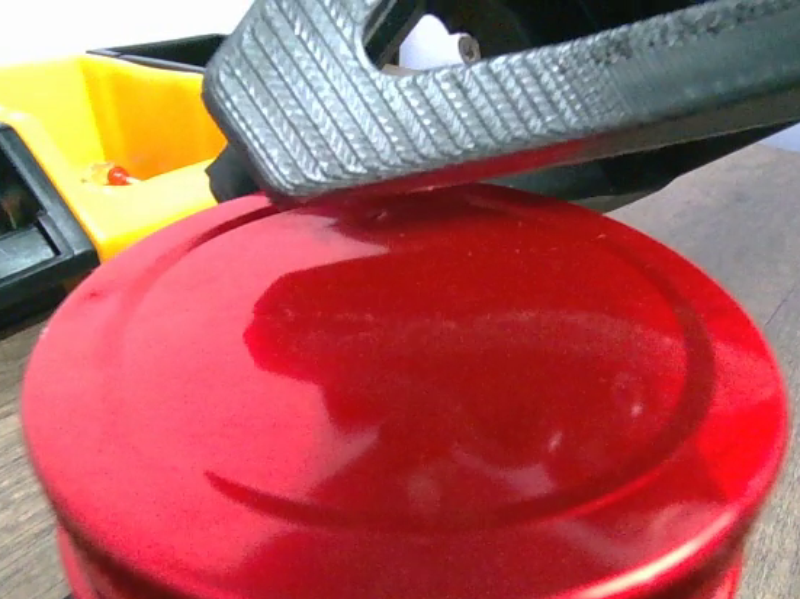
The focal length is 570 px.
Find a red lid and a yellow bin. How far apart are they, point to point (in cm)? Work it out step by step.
Red lid: at (431, 424), depth ≈ 4.5 cm
Yellow bin: at (83, 112), depth ≈ 39.0 cm
Offset in the image plane ≈ 27.5 cm
Depth offset = 39.0 - 4.5 = 34.5 cm
Distance = √(offset in the image plane² + depth offset²) = √(27.5² + 34.5²) = 44.1 cm
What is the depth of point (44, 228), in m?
0.241
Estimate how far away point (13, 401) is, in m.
0.209
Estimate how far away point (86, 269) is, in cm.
25.7
